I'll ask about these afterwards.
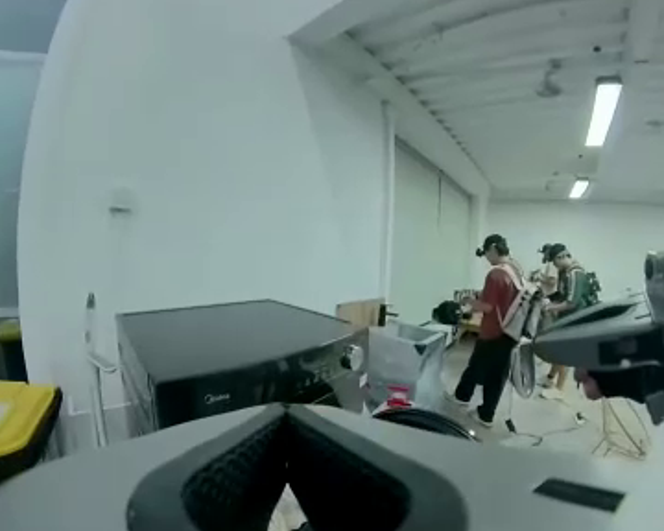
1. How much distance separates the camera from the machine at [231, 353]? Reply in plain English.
The machine at [231, 353] is at a depth of 0.52 meters.
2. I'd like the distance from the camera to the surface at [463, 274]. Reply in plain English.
The z-distance from the camera to the surface at [463, 274] is 5.14 meters.
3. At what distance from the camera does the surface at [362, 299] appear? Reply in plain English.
The surface at [362, 299] is at a depth of 2.19 meters.
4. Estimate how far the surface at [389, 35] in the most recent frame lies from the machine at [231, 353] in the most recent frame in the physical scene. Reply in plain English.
The 3D distance between the machine at [231, 353] in the most recent frame and the surface at [389, 35] in the most recent frame comes to 2.36 meters.
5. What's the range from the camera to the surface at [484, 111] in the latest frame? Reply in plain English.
The surface at [484, 111] in the latest frame has a depth from the camera of 2.74 meters.
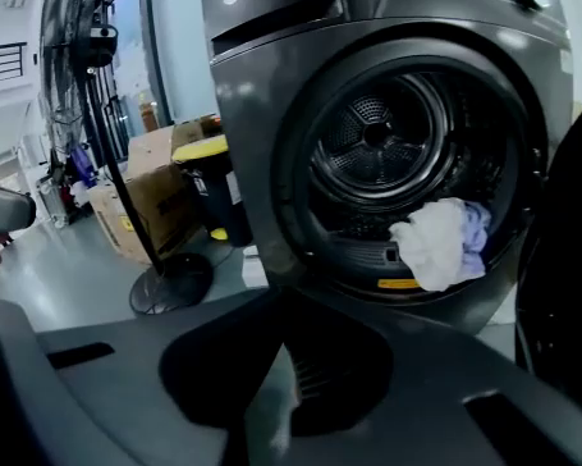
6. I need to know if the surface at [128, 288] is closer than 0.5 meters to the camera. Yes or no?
No
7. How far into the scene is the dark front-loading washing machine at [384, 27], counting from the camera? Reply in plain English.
The dark front-loading washing machine at [384, 27] sits 0.13 meters from the camera.
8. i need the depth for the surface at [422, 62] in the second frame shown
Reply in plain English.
The z-distance from the camera to the surface at [422, 62] in the second frame shown is 0.15 meters.
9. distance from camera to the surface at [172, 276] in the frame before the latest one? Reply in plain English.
The camera sees the surface at [172, 276] in the frame before the latest one at a depth of 1.05 meters.
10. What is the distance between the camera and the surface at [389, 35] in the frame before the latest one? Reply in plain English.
Looking through the camera, the surface at [389, 35] in the frame before the latest one is about 1.76 meters away.
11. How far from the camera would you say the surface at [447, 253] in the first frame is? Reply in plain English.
The surface at [447, 253] in the first frame appears at a camera distance of 4.21 meters.
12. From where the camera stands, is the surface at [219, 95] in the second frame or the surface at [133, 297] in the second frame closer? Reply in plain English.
Of the surface at [219, 95] in the second frame and the surface at [133, 297] in the second frame, the one in front from the camera's view is the surface at [219, 95] in the second frame.
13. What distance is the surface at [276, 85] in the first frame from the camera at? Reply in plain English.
The camera sees the surface at [276, 85] in the first frame at a depth of 1.40 meters.
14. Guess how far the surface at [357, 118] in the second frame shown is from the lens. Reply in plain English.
The camera's distance to the surface at [357, 118] in the second frame shown comes out to 0.60 meters.
